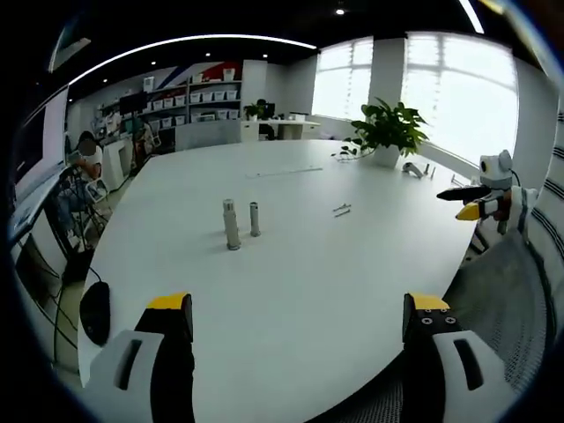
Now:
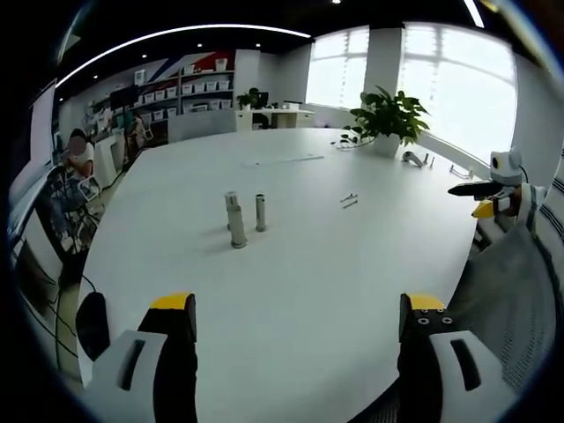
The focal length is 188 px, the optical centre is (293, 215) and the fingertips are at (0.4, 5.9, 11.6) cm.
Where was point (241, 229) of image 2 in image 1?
[235, 233]
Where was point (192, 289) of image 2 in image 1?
[189, 290]
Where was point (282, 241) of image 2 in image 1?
[278, 245]
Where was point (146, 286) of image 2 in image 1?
[148, 281]
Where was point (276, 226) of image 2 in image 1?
[269, 232]
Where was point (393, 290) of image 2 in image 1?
[388, 294]
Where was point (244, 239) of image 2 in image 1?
[238, 242]
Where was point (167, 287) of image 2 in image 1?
[168, 287]
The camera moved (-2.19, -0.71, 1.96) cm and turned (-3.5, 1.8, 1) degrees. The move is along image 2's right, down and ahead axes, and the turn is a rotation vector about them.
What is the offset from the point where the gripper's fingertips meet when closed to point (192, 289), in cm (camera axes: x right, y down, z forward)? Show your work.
In image 1: (189, 290)
Lens distortion: too large to triangulate
Estimated depth ~ 19.9 cm
Right of the camera ~ -12.9 cm
Down from the camera ~ 9.4 cm
Offset = (right, down, depth) - fingertips = (-12.9, 9.4, 19.9) - (0.4, 5.9, 11.6) = (-13.3, 3.5, 8.3) cm
Between the fingers? no
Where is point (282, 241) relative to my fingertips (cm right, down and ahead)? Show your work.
In image 1: (278, 245)
Lens distortion: small
Without the rotation = (278, 245) rotated by (3.5, -1.8, -1) degrees = (273, 234)
Parallax in x = 273 - 282 = -9 px, too small to triangulate
Estimated depth ~ 29.1 cm
Right of the camera = (x - centre x) * depth / focal length = (282 - 293) * 29.1 / 188 = -1.7 cm
Down from the camera = (y - centre y) * depth / focal length = (241 - 215) * 29.1 / 188 = 4.0 cm
Offset = (right, down, depth) - fingertips = (-1.7, 4.0, 29.1) - (0.4, 5.9, 11.6) = (-2.1, -1.9, 17.5) cm
Between the fingers? no
